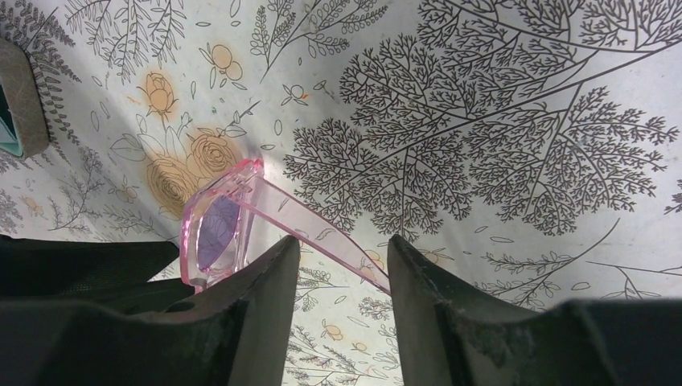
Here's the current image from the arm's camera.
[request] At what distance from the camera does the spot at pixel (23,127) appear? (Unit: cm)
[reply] 19.5 centimeters
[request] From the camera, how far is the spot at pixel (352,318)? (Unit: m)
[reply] 0.208 meters
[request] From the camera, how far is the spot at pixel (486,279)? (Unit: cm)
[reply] 16.2 centimeters
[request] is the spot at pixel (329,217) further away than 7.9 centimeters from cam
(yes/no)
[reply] Yes
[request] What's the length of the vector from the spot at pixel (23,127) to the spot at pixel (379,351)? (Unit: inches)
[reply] 9.7 inches
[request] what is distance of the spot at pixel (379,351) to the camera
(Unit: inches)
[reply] 8.5 inches
